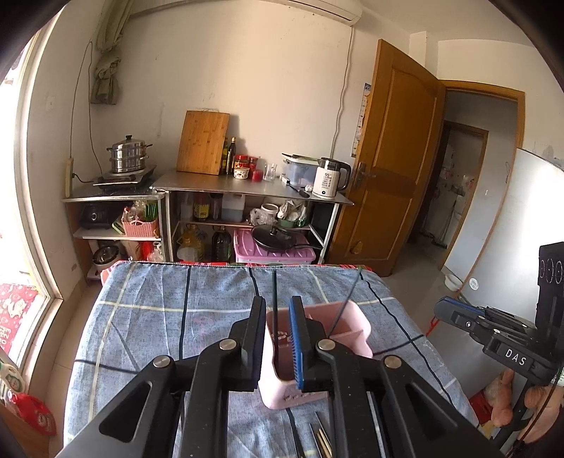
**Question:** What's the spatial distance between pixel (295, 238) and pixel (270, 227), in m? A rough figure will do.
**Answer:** 0.20 m

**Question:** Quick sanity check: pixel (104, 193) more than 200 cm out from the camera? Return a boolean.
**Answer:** false

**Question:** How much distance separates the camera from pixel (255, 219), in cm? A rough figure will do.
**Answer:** 154 cm

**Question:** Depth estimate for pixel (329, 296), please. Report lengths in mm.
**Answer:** 533 mm

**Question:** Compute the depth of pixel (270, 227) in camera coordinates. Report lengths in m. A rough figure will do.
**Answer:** 1.49 m

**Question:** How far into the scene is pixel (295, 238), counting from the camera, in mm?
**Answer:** 1532 mm

